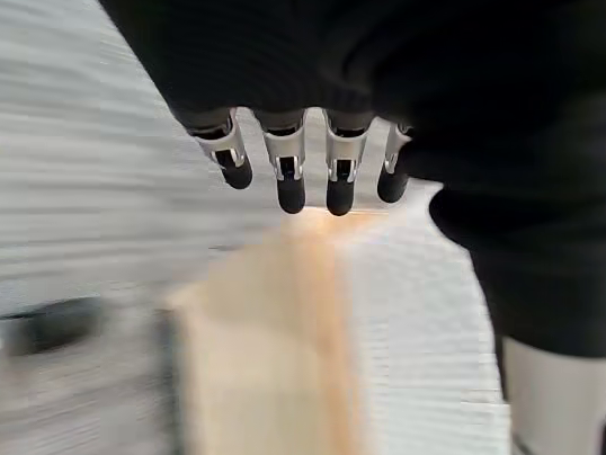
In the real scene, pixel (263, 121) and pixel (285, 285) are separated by 22.0 centimetres, point to point.
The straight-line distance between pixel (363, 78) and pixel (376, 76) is 0.3 centimetres.
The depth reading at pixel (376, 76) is 6.0 centimetres.
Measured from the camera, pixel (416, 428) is 23.8 centimetres away.
